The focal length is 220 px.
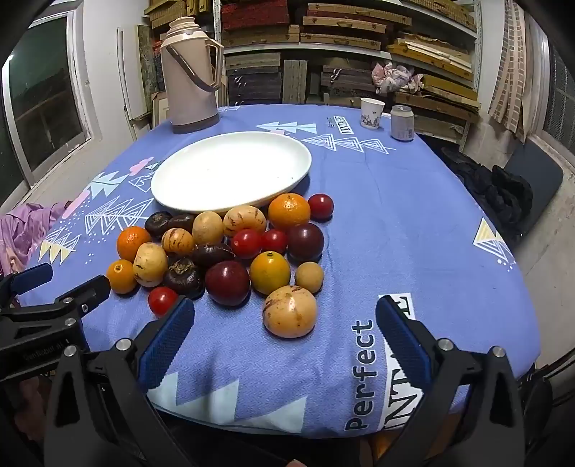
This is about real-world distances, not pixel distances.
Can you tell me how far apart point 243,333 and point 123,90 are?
180.5 centimetres

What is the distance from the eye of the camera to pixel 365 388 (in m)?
0.131

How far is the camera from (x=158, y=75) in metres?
1.236

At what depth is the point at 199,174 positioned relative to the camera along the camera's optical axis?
35.1 centimetres

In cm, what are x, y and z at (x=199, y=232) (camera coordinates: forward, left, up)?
(21.5, 8.6, 0.4)

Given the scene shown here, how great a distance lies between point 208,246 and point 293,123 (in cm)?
49.2

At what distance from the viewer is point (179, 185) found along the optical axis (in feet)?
1.082

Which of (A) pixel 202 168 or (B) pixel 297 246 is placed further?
(A) pixel 202 168

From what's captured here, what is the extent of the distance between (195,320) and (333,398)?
0.444ft

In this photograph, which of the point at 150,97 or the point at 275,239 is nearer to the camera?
the point at 275,239

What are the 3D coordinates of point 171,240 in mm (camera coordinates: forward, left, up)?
(205, 114, -4)

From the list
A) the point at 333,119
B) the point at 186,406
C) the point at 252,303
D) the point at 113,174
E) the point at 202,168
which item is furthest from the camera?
the point at 333,119

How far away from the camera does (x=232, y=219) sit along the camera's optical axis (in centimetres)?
21.9

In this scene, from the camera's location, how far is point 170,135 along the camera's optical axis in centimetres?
57.3

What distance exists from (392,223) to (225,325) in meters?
0.235

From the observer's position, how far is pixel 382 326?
99 millimetres

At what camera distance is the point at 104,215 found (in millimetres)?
299
